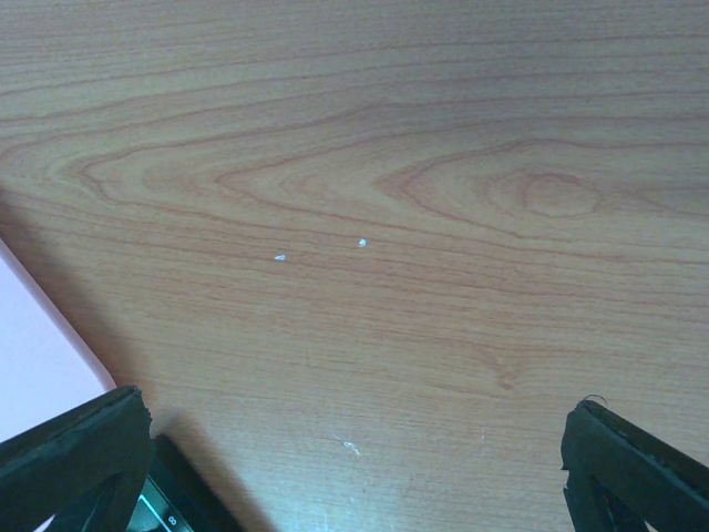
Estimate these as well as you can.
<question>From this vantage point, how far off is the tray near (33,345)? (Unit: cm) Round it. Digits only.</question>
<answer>20</answer>
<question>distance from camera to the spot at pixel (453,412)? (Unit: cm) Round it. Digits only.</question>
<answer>17</answer>
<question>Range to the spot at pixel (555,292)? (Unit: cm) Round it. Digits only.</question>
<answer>17</answer>
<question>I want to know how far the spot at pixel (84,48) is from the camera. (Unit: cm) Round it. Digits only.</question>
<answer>20</answer>
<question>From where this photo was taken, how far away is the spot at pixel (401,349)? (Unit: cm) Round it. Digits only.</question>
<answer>18</answer>
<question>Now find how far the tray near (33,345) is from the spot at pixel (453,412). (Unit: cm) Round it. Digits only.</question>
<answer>19</answer>
